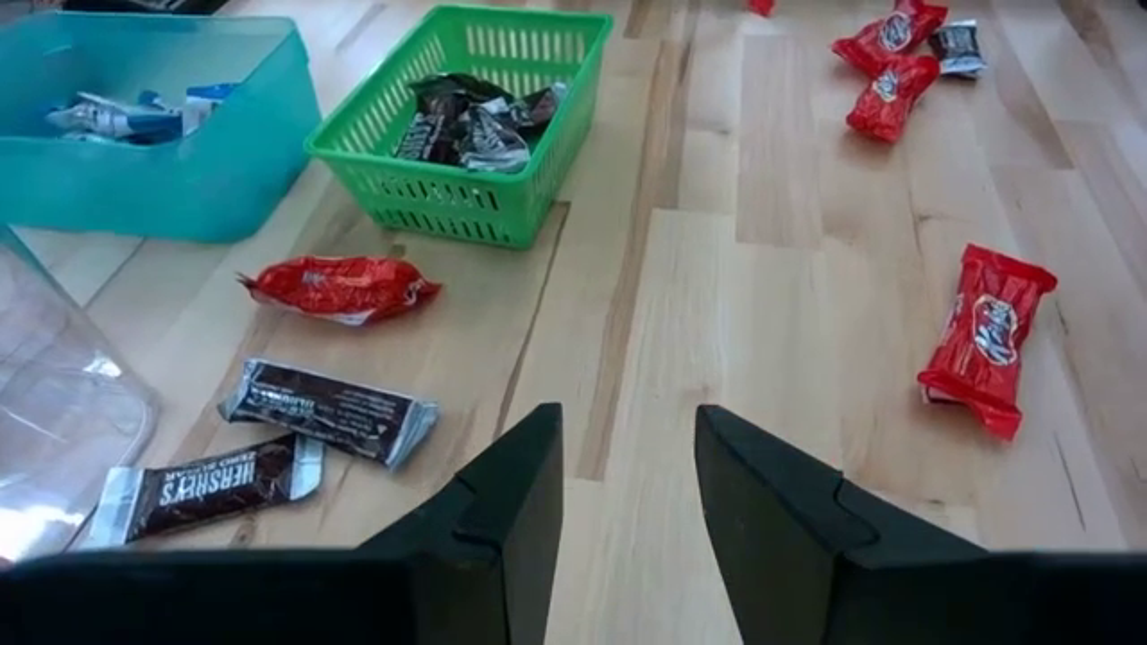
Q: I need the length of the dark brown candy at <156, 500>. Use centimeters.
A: 8.4 cm
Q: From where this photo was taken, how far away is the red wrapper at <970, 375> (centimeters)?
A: 22.2 cm
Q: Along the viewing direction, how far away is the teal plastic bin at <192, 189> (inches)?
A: 11.0 in
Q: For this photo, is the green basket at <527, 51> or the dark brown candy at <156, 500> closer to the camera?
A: The dark brown candy
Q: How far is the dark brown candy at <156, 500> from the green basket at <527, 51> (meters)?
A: 0.297 m
